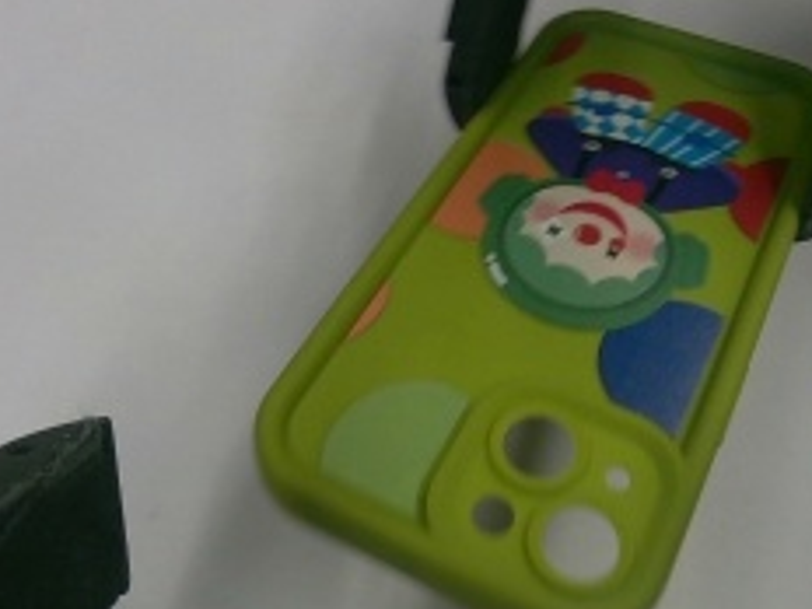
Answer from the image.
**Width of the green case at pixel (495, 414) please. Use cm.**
7.3 cm

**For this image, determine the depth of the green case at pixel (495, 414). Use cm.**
13.3 cm

